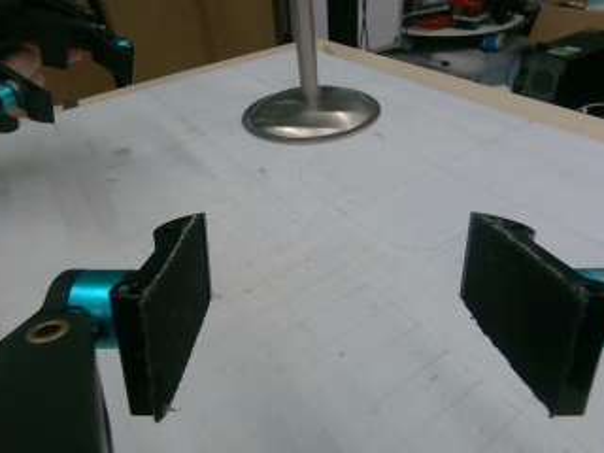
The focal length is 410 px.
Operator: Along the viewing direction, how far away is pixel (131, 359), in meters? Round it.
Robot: Approx. 0.07 m
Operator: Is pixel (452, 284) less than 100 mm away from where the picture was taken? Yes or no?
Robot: No
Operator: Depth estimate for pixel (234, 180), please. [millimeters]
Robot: Approx. 347 mm
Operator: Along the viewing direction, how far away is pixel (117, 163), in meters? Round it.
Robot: Approx. 0.39 m
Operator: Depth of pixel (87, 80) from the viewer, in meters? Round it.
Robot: Approx. 1.71 m
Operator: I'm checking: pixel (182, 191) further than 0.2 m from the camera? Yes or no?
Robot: Yes
